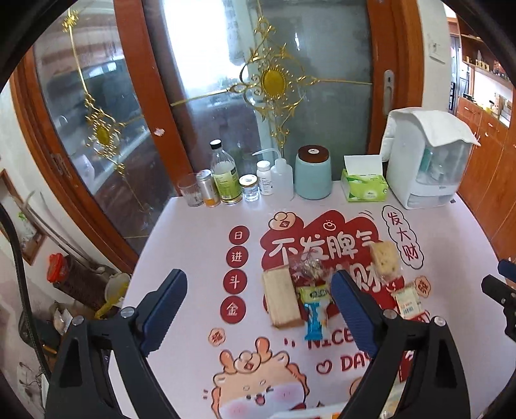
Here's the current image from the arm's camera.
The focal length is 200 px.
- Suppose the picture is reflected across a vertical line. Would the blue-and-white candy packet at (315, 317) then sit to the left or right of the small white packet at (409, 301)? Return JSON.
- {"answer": "right"}
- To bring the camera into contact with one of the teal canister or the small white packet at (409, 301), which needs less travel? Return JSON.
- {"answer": "the small white packet"}
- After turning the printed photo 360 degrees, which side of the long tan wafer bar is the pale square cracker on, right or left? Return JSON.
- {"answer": "right"}
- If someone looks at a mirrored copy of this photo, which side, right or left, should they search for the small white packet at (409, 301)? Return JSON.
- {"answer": "left"}
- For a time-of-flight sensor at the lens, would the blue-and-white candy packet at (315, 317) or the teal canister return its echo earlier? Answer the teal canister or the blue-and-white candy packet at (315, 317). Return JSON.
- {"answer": "the blue-and-white candy packet"}
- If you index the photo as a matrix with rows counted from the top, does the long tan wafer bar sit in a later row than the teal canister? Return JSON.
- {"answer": "yes"}
